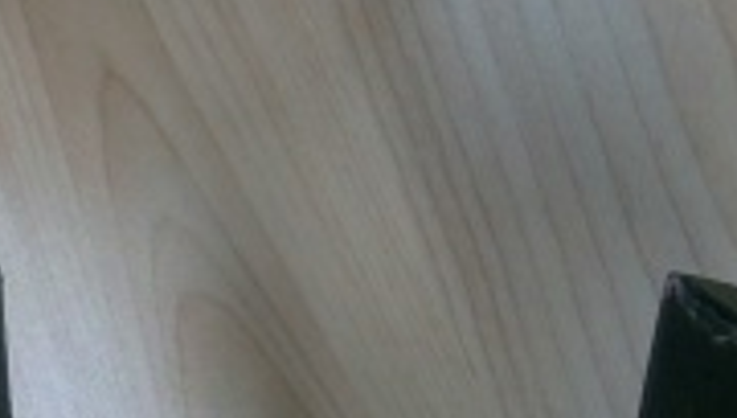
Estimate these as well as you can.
The distance between the lens and the spot at (722, 309) is 9.2 cm.
The photo places the spot at (648, 284) at a depth of 17.9 cm.
The spot at (632, 338) has a depth from the camera of 17.7 cm.
